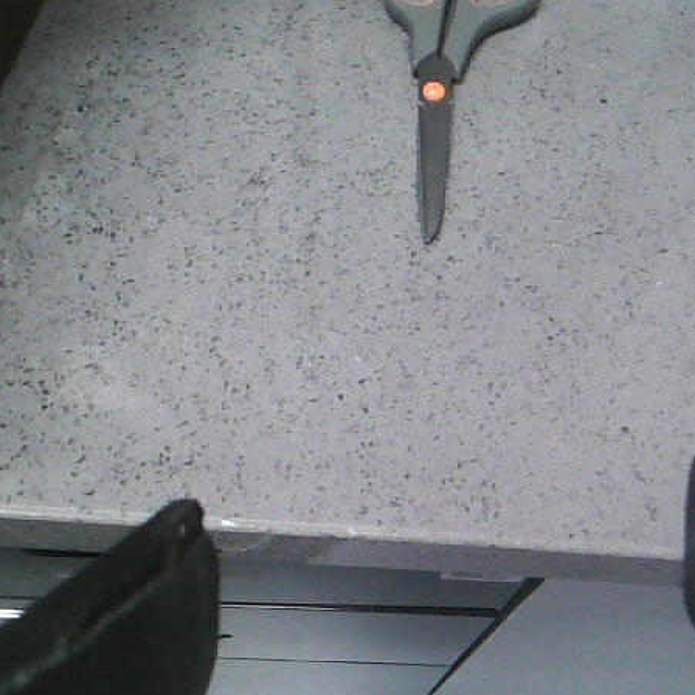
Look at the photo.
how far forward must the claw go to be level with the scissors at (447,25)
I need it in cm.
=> roughly 30.5 cm
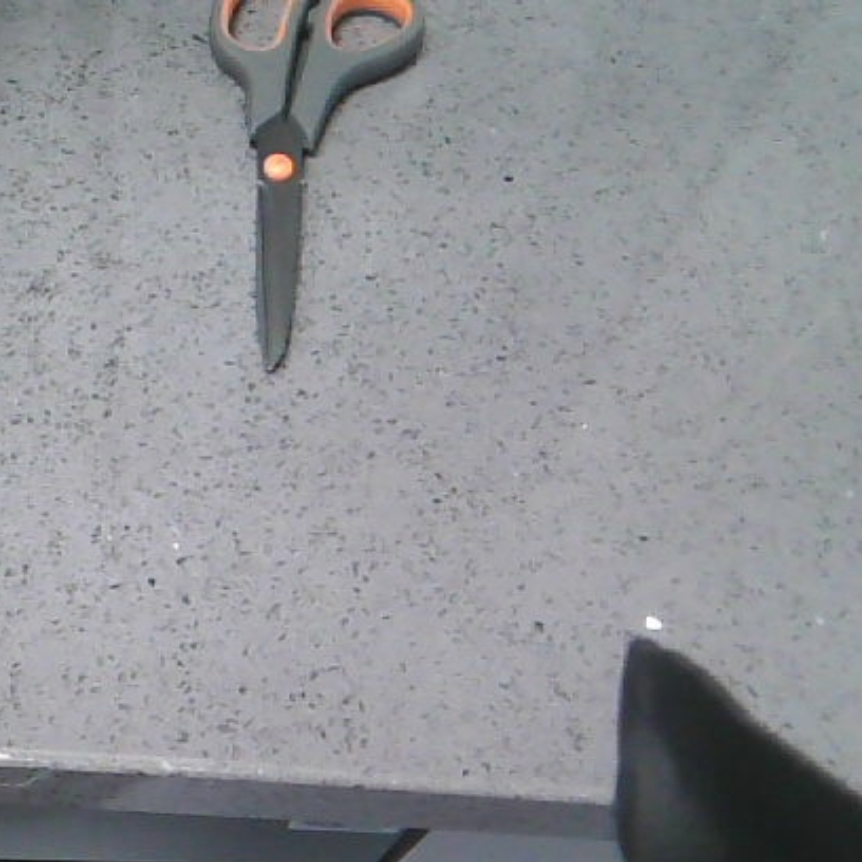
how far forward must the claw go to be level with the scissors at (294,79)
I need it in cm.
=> roughly 30.5 cm
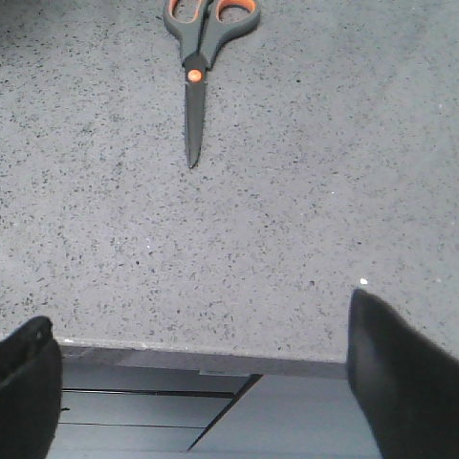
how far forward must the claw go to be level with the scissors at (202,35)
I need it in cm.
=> roughly 30.7 cm
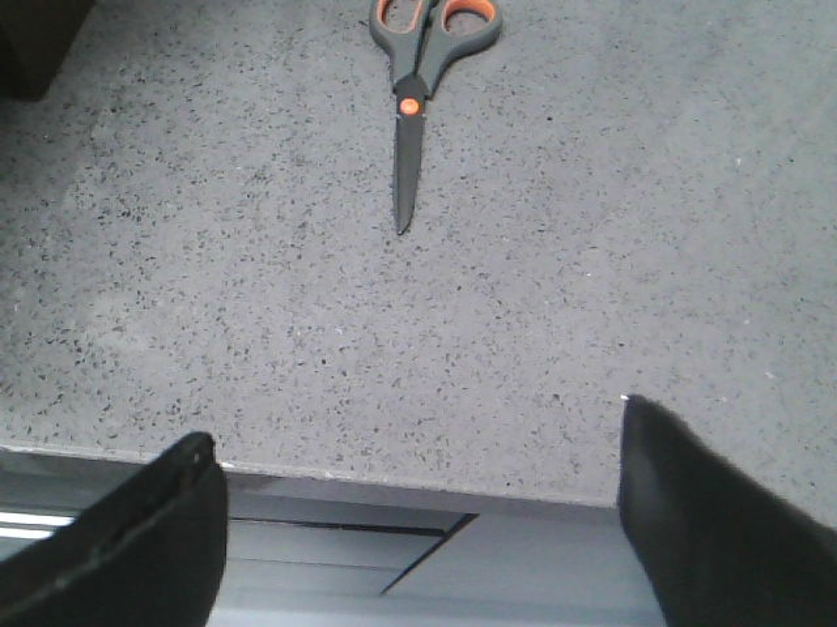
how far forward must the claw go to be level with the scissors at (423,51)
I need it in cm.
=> roughly 30.7 cm
